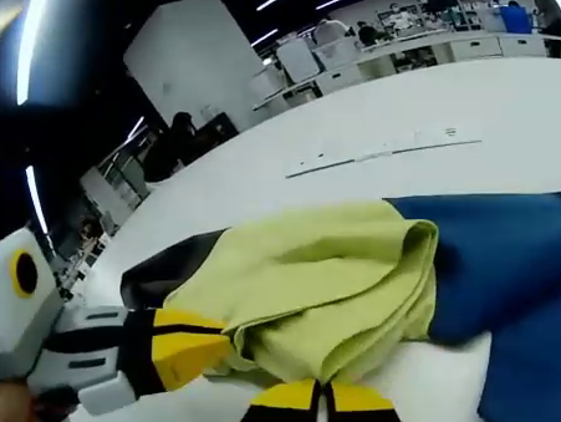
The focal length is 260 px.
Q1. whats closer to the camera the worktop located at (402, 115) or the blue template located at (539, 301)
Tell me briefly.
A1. The blue template, by the look of it.

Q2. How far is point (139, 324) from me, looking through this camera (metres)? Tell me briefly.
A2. 0.136 metres, roughly.

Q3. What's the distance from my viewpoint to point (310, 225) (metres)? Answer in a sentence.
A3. The depth is 0.232 metres.

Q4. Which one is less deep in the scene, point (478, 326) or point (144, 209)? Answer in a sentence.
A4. It looks like point (478, 326) is nearer.

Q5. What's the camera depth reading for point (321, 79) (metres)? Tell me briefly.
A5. 2.023 metres.

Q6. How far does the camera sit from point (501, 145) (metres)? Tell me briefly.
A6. About 0.211 metres.

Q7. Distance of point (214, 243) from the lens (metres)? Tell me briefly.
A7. About 0.349 metres.

